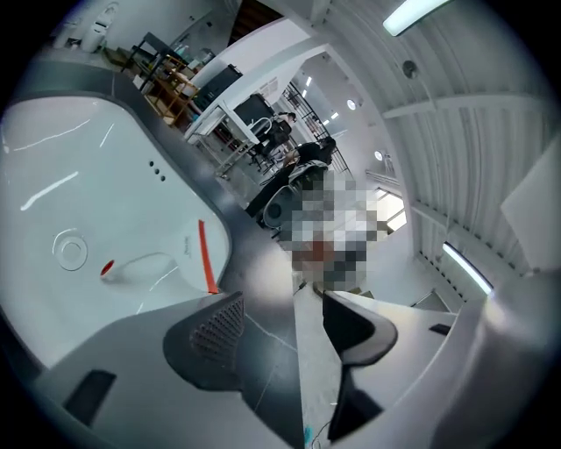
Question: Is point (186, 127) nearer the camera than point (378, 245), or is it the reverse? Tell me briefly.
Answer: Point (186, 127), it seems.

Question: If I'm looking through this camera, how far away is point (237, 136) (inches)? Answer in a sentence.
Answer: I'd say 59.3 inches.

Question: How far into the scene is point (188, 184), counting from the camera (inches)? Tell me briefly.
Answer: Looks like 8.8 inches.

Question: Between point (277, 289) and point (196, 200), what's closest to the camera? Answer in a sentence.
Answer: It looks like point (196, 200) is nearer.

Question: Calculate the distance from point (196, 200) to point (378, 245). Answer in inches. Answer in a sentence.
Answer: They're about 197.0 inches apart.

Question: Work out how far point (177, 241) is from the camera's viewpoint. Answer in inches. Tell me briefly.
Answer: Estimated at 5.9 inches.

